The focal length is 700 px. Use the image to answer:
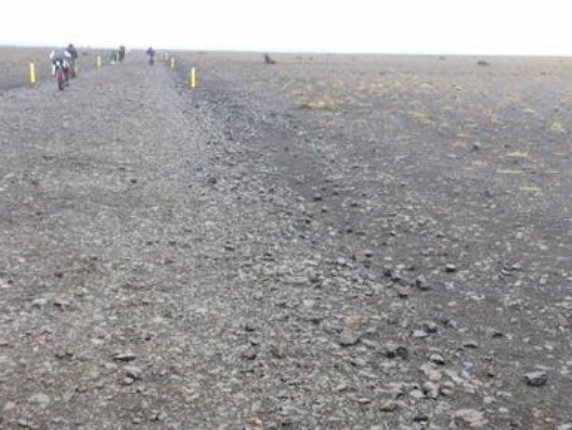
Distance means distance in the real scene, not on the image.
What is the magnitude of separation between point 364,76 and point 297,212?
64959mm

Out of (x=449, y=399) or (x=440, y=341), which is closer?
(x=449, y=399)

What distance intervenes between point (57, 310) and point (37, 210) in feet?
20.7

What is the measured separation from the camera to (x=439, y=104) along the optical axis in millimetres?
43027

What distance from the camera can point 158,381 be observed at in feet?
25.1

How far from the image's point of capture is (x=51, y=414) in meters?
6.94

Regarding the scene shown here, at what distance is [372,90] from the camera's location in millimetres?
54668

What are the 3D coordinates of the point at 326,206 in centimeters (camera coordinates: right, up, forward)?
(98, 18, 1650)

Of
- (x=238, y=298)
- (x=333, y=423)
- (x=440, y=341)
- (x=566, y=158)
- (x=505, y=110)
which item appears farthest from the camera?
(x=505, y=110)

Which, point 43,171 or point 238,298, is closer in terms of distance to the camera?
point 238,298

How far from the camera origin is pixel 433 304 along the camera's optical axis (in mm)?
10072

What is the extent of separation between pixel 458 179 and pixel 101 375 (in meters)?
14.2

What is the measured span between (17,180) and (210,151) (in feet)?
24.4

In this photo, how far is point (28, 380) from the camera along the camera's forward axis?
766cm

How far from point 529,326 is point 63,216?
32.5 ft

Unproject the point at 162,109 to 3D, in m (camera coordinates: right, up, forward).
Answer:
(-6.29, 5.43, 38.83)

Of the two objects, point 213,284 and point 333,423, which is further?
point 213,284

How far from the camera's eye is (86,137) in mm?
26950

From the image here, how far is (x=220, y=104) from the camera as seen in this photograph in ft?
139

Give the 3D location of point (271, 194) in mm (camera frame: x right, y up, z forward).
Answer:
(-308, 481, 17737)

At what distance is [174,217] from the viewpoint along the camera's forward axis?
15151 mm

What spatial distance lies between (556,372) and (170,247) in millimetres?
7354

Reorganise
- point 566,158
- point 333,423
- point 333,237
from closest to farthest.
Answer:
point 333,423 → point 333,237 → point 566,158
